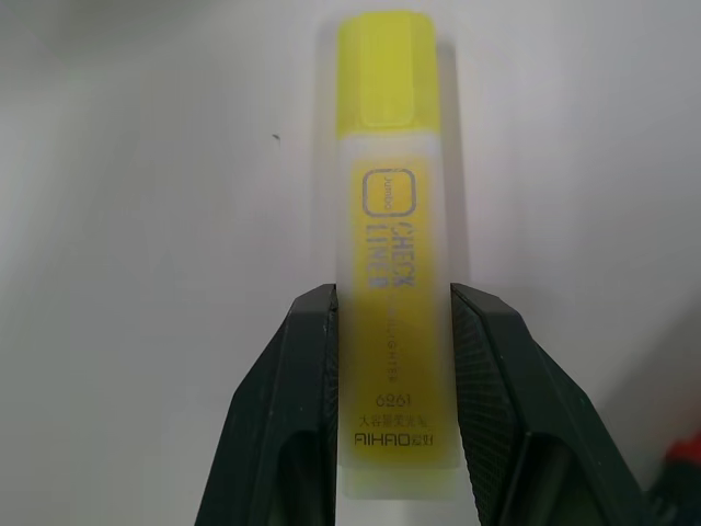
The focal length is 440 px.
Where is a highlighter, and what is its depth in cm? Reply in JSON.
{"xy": [397, 241], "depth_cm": 9.0}
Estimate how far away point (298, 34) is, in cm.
12.5
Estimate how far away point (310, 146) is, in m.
0.117
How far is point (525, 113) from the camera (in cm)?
11.4
